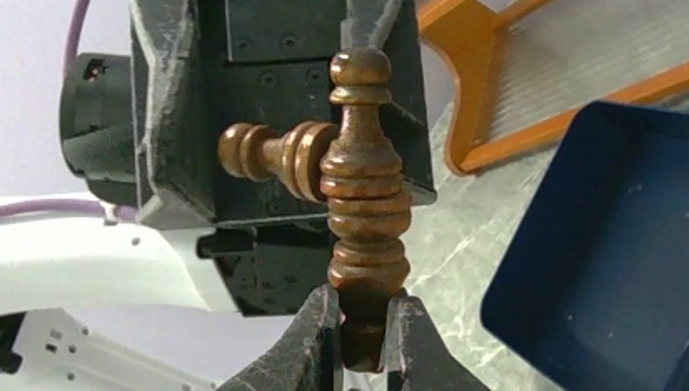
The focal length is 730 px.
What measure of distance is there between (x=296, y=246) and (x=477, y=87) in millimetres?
449

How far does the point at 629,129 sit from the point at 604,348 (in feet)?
0.545

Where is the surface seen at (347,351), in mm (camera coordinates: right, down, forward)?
(1, 30, 141)

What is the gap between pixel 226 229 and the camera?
354 millimetres

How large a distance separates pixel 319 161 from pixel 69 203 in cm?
29.2

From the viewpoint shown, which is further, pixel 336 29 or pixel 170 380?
pixel 170 380

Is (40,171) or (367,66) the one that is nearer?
(367,66)

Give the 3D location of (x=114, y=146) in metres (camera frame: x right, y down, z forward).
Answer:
(-0.095, -0.020, 0.310)

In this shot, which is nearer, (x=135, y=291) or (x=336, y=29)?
(x=336, y=29)

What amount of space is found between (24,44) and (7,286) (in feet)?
1.366

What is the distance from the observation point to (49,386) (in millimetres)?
479

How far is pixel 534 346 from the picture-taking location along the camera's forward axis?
1.742 ft

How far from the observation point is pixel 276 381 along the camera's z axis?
0.097m

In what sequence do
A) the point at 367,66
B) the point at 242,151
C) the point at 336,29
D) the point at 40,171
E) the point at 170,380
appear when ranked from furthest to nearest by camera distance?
the point at 40,171
the point at 170,380
the point at 336,29
the point at 242,151
the point at 367,66

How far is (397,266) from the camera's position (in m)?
0.142

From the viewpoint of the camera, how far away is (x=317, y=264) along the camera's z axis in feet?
1.137

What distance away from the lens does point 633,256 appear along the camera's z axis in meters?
0.491

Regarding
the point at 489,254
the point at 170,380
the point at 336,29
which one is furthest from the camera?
the point at 489,254

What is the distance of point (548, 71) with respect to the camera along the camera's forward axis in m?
0.677

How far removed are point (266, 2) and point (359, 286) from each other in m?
0.123

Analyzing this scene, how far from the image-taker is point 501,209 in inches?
25.78

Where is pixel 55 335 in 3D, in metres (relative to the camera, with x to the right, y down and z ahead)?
(-0.187, 0.091, 0.484)

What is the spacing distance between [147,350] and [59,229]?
0.536 m
